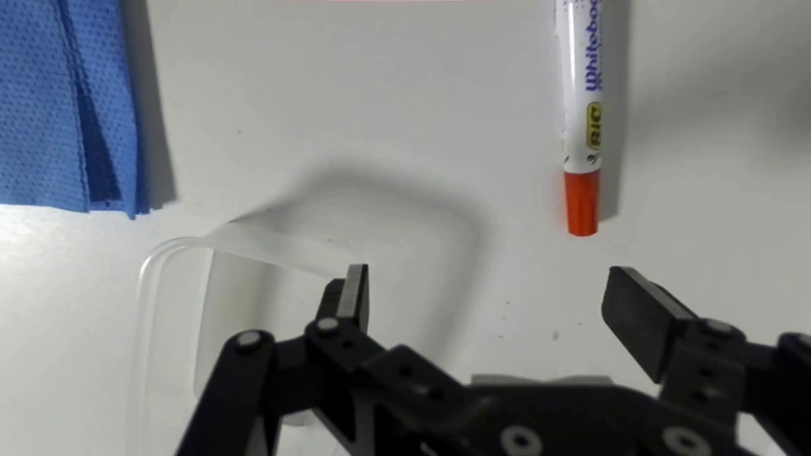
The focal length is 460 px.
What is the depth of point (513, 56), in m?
0.227
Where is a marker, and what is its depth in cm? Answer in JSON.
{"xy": [584, 144], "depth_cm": 22.7}
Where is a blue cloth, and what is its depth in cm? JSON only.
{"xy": [71, 160], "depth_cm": 23.5}
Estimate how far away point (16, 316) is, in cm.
28.0
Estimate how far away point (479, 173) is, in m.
0.251
